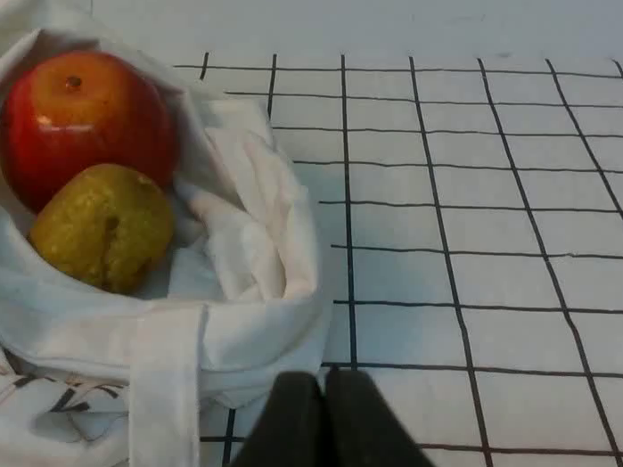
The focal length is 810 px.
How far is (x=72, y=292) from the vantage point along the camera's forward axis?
1.007 feet

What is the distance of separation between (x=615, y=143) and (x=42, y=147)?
14.60 inches

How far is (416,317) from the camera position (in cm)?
38.9

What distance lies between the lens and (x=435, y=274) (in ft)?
1.375

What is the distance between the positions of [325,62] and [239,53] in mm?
67

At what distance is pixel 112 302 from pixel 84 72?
12.3 centimetres

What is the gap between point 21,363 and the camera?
29.0 centimetres

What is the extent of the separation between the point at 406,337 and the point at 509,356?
4.7 cm

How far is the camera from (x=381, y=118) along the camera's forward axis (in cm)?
55.9

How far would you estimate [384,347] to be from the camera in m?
0.370

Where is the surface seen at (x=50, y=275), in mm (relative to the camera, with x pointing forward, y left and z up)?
(312, 101, -16)

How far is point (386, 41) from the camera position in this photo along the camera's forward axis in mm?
621

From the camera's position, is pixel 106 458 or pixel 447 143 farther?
pixel 447 143

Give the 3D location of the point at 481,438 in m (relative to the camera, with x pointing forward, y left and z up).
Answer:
(0.329, -0.069, -0.083)

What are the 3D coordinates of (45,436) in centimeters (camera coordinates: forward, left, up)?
(27.0, 8.8, -6.8)

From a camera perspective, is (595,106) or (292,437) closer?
(292,437)

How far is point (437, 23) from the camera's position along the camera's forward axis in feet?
2.018

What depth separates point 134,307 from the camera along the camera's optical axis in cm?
31.6

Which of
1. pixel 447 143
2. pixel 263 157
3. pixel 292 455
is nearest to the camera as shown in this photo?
pixel 292 455

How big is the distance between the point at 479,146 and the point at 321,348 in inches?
9.79

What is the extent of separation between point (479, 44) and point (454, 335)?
0.321 metres

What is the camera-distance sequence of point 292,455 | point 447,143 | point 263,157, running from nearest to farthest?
point 292,455, point 263,157, point 447,143

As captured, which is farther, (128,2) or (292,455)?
(128,2)
